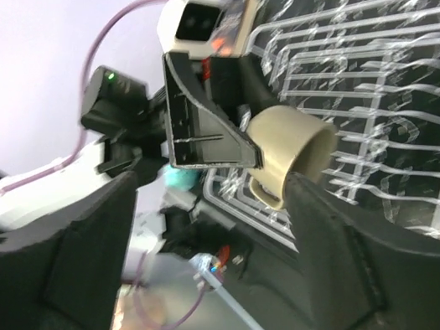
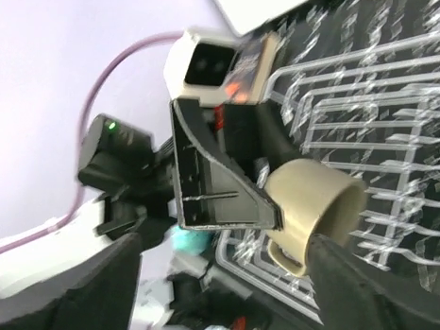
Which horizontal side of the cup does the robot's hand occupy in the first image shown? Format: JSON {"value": "left"}
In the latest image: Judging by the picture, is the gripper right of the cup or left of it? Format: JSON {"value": "left"}
